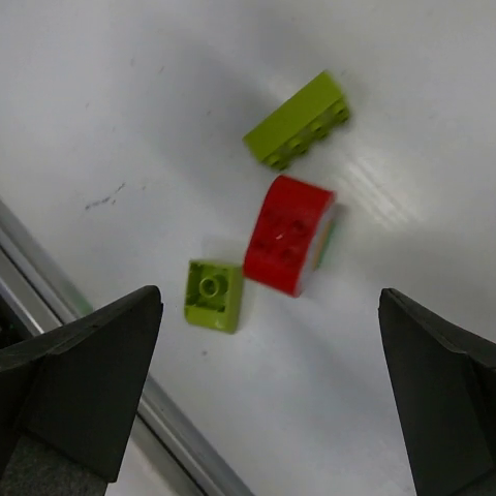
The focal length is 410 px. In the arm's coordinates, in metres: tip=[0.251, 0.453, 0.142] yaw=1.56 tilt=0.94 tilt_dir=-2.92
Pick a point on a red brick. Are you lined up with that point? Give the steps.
Red brick: at (287, 249)
Going straight down, the gripper lands at: (330, 281)
Offset right in the picture ≈ -0.011 m
Offset up in the picture ≈ 0.020 m
Picture right, in the arm's axes = (cos(yaw), sin(yaw)) = (cos(1.56), sin(1.56)) = (0.011, 1.000)
Picture up, in the arm's axes = (-sin(yaw), cos(yaw)) = (-1.000, 0.011)
Move = offset right · picture right + offset up · picture up = -0.011 · (0.011, 1.000) + 0.020 · (-1.000, 0.011) = (-0.020, -0.011) m
Goal = tip + move = (0.251, 0.453) + (-0.020, -0.011) = (0.231, 0.442) m
Distance to move = √((-0.020)² + (-0.011)²) = 0.023 m
Lined up (within 0.02 m)? 0.023 ≥ 0.02, so no
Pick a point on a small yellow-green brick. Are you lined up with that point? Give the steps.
Small yellow-green brick: at (215, 295)
Going straight down, the gripper lands at: (330, 281)
Offset right in the picture ≈ -0.071 m
Offset up in the picture ≈ -0.009 m
Picture right, in the arm's axes = (cos(yaw), sin(yaw)) = (cos(1.56), sin(1.56)) = (0.011, 1.000)
Picture up, in the arm's axes = (-sin(yaw), cos(yaw)) = (-1.000, 0.011)
Move = offset right · picture right + offset up · picture up = -0.071 · (0.011, 1.000) + (-0.009) · (-1.000, 0.011) = (0.008, -0.071) m
Goal = tip + move = (0.251, 0.453) + (0.008, -0.071) = (0.259, 0.382) m
Distance to move = √(0.008² + (-0.071)²) = 0.071 m
Lined up (within 0.02 m)? 0.071 ≥ 0.02, so no
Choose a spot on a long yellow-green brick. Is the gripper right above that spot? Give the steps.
Long yellow-green brick: at (298, 118)
Going straight down, the gripper lands at: (330, 281)
Offset right in the picture ≈ -0.012 m
Offset up in the picture ≈ 0.096 m
Picture right, in the arm's axes = (cos(yaw), sin(yaw)) = (cos(1.56), sin(1.56)) = (0.011, 1.000)
Picture up, in the arm's axes = (-sin(yaw), cos(yaw)) = (-1.000, 0.011)
Move = offset right · picture right + offset up · picture up = -0.012 · (0.011, 1.000) + 0.096 · (-1.000, 0.011) = (-0.096, -0.011) m
Goal = tip + move = (0.251, 0.453) + (-0.096, -0.011) = (0.155, 0.442) m
Distance to move = √((-0.096)² + (-0.011)²) = 0.097 m
Lined up (within 0.02 m)? 0.097 ≥ 0.02, so no
